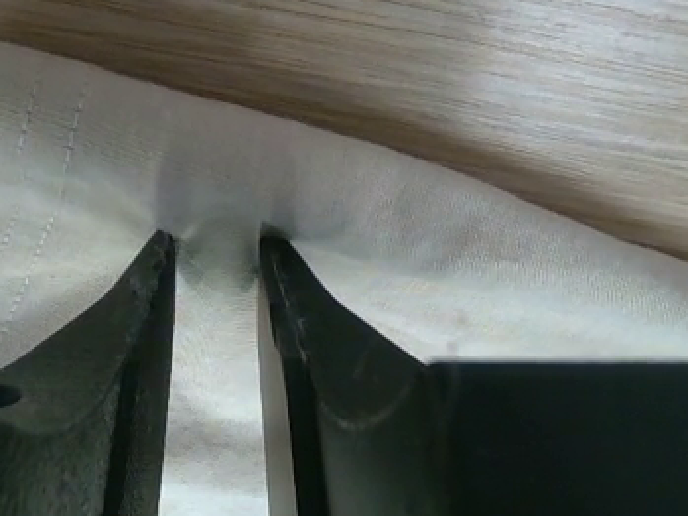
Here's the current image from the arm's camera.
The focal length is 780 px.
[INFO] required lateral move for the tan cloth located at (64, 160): left
